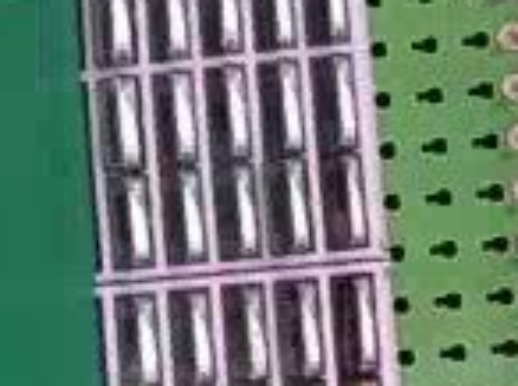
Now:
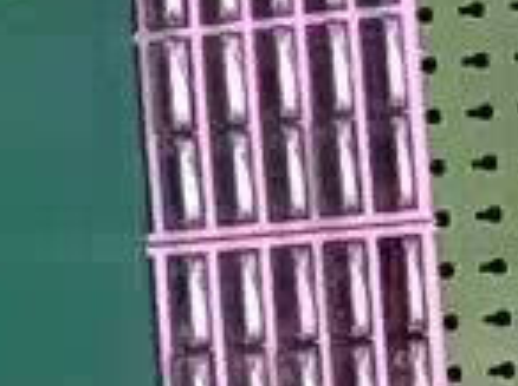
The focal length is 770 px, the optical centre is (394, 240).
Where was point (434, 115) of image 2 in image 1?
[388, 149]
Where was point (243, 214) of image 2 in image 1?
[192, 253]
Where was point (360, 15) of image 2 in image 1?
[310, 54]
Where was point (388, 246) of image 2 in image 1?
[340, 284]
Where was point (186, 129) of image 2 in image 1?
[134, 168]
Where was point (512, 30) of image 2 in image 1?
[465, 65]
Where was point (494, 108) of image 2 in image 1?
[448, 142]
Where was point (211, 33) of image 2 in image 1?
[160, 71]
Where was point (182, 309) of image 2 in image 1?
[131, 349]
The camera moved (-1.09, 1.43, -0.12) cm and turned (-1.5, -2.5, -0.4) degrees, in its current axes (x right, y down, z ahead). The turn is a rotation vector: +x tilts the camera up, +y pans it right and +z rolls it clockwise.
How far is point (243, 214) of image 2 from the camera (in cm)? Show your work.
Match in image 1: (192, 253)
Lens distortion: small
With the camera's turn undone = (192, 253) rotated by (1.5, 2.5, 0.4) degrees = (228, 232)
Parallax in y = 232 − 214 = 18 px
Pixels from centre = 232 − 240 = -8 px
Depth = (focal length × move down − pixels from centre × move ahead) ÷ parallax = (770 × 1.43 − (-8) × (-0.12)) ÷ 18 = (1101.1 − 0.96) ÷ 18 = 1100.14 ÷ 18 = 61.1 cm
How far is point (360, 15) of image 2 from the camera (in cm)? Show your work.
Match in image 1: (310, 54)
Lens distortion: small
With the camera's turn undone = (310, 54) rotated by (1.5, 2.5, 0.4) degrees = (345, 33)
Parallax in y = 33 − 15 = 18 px
Pixels from centre = 33 − 240 = -207 px
Depth = (focal length × move down − pixels from centre × move ahead) ÷ parallax = (770 × 1.43 − (-207) × (-0.12)) ÷ 18 = (1101.1 − 24.84) ÷ 18 = 1076.26 ÷ 18 = 59.8 cm
